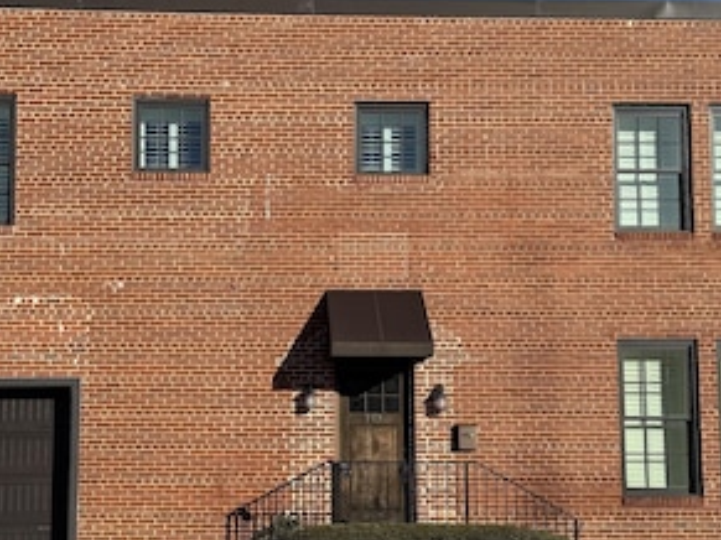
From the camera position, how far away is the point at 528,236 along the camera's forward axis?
1418 cm

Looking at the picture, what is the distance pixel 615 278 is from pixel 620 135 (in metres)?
1.96

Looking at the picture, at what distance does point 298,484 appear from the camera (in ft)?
43.6

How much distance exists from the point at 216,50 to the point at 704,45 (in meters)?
6.43

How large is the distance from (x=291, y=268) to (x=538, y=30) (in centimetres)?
457

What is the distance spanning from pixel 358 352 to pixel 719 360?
15.8 feet

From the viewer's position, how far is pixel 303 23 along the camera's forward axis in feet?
47.2

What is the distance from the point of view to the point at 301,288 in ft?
45.2

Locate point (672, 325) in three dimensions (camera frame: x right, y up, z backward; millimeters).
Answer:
(3998, -728, -14185)

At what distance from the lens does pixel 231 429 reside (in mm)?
13371

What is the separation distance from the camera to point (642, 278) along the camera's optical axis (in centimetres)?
1424

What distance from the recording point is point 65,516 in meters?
13.3

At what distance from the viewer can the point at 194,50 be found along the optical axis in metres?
14.2

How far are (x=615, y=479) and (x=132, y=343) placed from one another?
20.7 ft

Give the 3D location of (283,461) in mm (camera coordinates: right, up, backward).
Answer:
(-954, -2379, -13348)

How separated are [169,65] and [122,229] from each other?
2227mm

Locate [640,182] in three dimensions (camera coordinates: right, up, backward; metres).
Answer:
(3.68, 1.15, -14.66)

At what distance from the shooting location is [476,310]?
13921 mm
